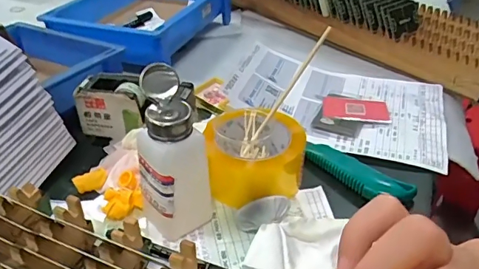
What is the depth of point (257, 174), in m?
0.453
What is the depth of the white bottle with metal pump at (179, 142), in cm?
40.7
